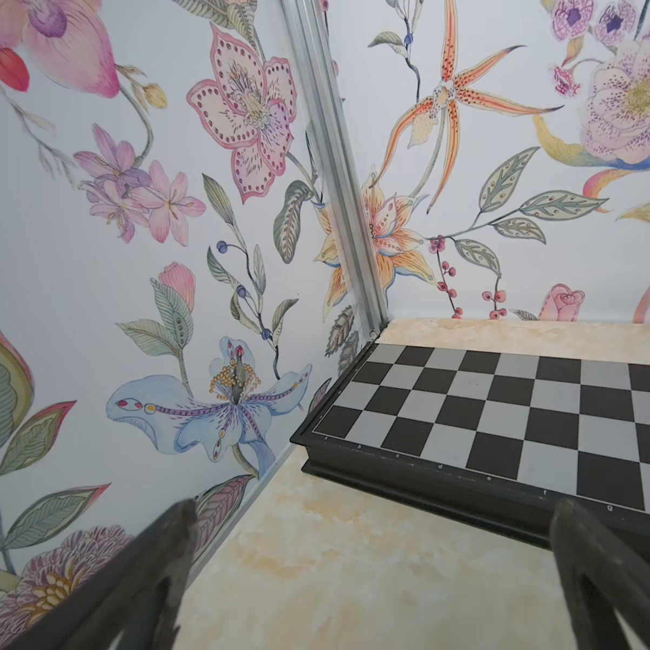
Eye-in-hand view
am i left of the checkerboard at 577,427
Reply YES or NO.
YES

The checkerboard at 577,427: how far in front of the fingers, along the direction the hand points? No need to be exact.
15 cm

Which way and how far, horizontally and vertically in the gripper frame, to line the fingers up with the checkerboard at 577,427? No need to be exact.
right: 15 cm, down: 10 cm

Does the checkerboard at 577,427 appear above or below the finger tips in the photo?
above

